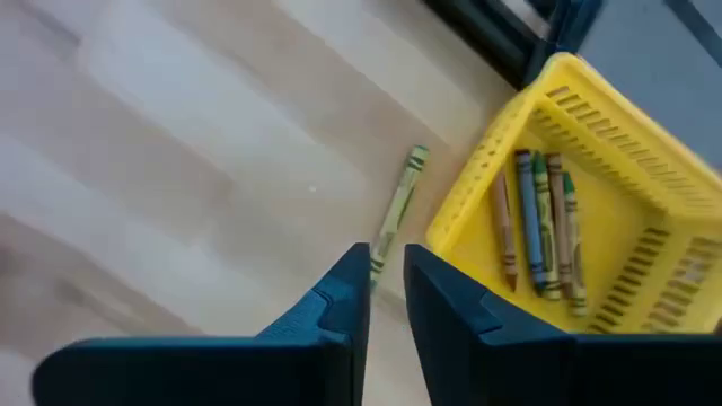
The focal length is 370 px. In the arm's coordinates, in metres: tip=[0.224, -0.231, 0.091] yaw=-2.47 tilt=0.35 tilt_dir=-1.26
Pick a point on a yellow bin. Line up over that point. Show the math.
Yellow bin: at (485, 179)
Going straight down, the gripper lands at: (357, 229)
Gap right in the picture ≈ 0.052 m
Gap up in the picture ≈ 0.027 m
Picture right, in the arm's axes = (cos(yaw), sin(yaw)) = (cos(-2.47), sin(-2.47)) = (-0.783, -0.622)
Picture up, in the arm's axes = (-sin(yaw), cos(yaw)) = (0.622, -0.783)
Move = gap right × picture right + gap up × picture up = 0.052 × (-0.783, -0.622) + 0.027 × (0.622, -0.783) = (-0.024, -0.053) m
Goal = tip + move = (0.224, -0.231) + (-0.024, -0.053) = (0.200, -0.284) m
Distance to move = √((-0.024)² + (-0.053)²) = 0.058 m
Lined up to begin with (within 0.02 m)? 0.058 ≥ 0.02, so no
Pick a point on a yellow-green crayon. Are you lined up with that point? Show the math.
Yellow-green crayon: at (397, 209)
Going straight down, the gripper lands at: (357, 229)
Gap right in the picture ≈ 0.023 m
Gap up in the picture ≈ 0.011 m
Picture right, in the arm's axes = (cos(yaw), sin(yaw)) = (cos(-2.47), sin(-2.47)) = (-0.783, -0.622)
Picture up, in the arm's axes = (-sin(yaw), cos(yaw)) = (0.622, -0.783)
Move = gap right × picture right + gap up × picture up = 0.023 × (-0.783, -0.622) + 0.011 × (0.622, -0.783) = (-0.011, -0.023) m
Goal = tip + move = (0.224, -0.231) + (-0.011, -0.023) = (0.213, -0.254) m
Distance to move = √((-0.011)² + (-0.023)²) = 0.025 m
Lined up (within 0.02 m)? 0.025 ≥ 0.02, so no
